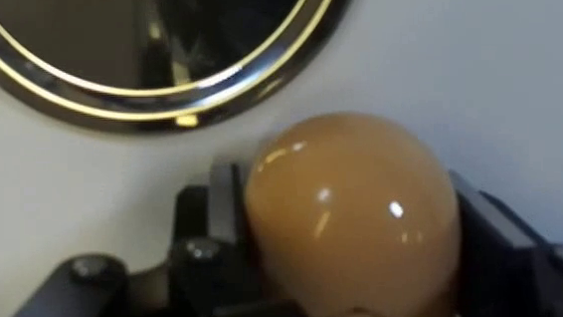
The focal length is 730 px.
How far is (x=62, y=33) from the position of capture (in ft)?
0.518

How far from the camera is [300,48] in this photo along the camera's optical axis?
16.0cm

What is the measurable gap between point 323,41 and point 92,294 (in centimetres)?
7.8

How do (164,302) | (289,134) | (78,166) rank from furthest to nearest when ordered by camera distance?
(78,166) → (289,134) → (164,302)

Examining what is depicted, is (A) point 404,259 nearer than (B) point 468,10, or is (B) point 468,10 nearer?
(A) point 404,259

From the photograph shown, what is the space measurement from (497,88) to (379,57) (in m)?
0.027

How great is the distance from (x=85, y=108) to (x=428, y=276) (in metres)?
0.082

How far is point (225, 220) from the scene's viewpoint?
140 mm

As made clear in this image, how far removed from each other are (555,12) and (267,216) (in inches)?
3.03

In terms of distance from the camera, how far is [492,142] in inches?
6.73

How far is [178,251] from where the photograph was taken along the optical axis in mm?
127

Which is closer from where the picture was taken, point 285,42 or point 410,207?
point 410,207

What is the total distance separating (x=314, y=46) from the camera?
0.160 metres

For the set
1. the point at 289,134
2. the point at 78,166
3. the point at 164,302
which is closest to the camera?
the point at 164,302

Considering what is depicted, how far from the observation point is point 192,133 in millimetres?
169

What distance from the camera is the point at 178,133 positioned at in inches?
6.63

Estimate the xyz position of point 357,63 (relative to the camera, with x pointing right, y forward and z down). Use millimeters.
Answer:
(17, 164, -21)

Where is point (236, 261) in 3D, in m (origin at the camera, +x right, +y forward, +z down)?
(-0.008, 0.124, 0.017)

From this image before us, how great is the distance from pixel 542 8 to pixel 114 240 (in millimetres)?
111

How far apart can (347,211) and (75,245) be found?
0.077 metres

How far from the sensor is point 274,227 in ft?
0.456

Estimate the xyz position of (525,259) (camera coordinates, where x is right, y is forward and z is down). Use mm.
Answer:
(42, 133, 17)

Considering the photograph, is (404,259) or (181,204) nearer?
(404,259)
